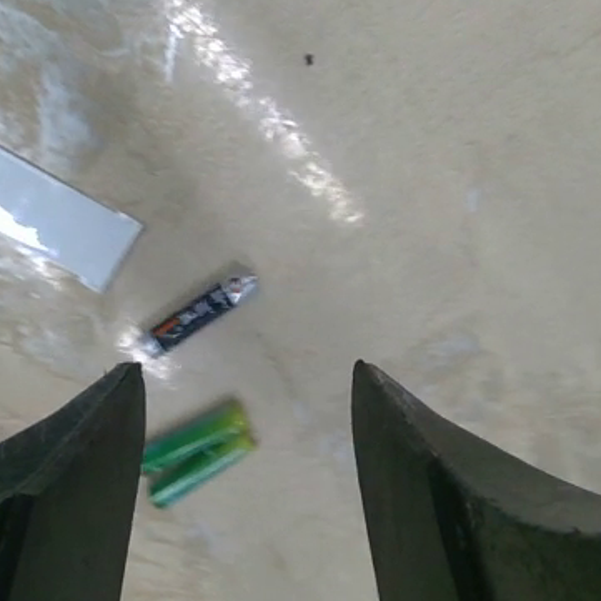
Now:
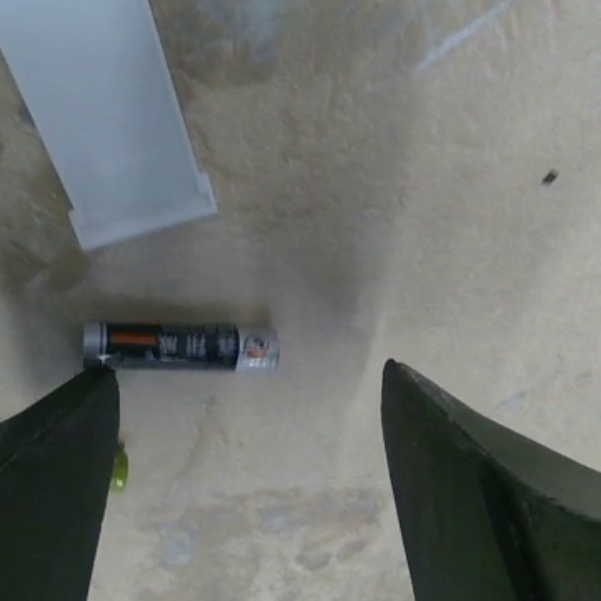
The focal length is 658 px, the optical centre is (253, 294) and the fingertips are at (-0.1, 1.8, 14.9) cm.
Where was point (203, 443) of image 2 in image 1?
[284, 366]
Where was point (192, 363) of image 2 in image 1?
[207, 318]
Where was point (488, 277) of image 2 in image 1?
[346, 137]
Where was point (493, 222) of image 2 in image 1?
[306, 108]
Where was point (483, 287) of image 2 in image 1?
[351, 144]
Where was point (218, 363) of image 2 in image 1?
[222, 308]
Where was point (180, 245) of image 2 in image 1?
[146, 256]
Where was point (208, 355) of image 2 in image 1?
[213, 307]
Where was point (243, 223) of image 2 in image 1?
[167, 220]
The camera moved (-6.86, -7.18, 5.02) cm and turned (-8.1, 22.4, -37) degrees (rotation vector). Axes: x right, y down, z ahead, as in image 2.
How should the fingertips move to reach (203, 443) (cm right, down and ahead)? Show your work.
Match in image 1: (284, 366)
Lens distortion: small
Without the rotation = (284, 366) rotated by (8.1, -22.4, 37) degrees = (12, 199)
Disparity in y = 199 - 443 = -244 px
Pixels from centre = 199 - 294 = -95 px
Depth = (focal length × move down - pixels from centre × move ahead) / disparity = (658 × (-7.18) - (-95) × 5.02) / (-244) = (-4724.44 - (-476.9)) / (-244) = -4247.54 / (-244) = 17.4 cm
Right of the camera = (x - centre x) × depth / focal length = (203 - 253) × 17.4 / 658 = -1.3 cm
Down from the camera = (y - centre y) × depth / focal length = (443 - 294) × 17.4 / 658 = 3.9 cm
From the fingertips = (right, down, depth) - fingertips = (-1.3, 3.9, 17.4) - (-0.1, 1.8, 14.9) = (-1.2, 2.1, 2.5) cm
If I closed now, would that point be between the fingertips? no
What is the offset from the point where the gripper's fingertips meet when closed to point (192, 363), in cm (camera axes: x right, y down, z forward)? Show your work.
Match in image 1: (207, 318)
Lens distortion: small
Without the rotation = (207, 318) rotated by (8.1, -22.4, 37) degrees = (-30, 103)
Disparity in y = 103 - 363 = -260 px
Pixels from centre = 103 - 294 = -191 px
Depth = (focal length × move down - pixels from centre × move ahead) / disparity = (658 × (-7.18) - (-191) × 5.02) / (-260) = (-4724.44 - (-958.82)) / (-260) = -3765.62 / (-260) = 14.5 cm
Right of the camera = (x - centre x) × depth / focal length = (192 - 253) × 14.5 / 658 = -1.3 cm
Down from the camera = (y - centre y) × depth / focal length = (363 - 294) × 14.5 / 658 = 1.5 cm
From the fingertips = (right, down, depth) - fingertips = (-1.3, 1.5, 14.5) - (-0.1, 1.8, 14.9) = (-1.2, -0.3, -0.4) cm
If I closed now, would that point be between the fingertips? yes
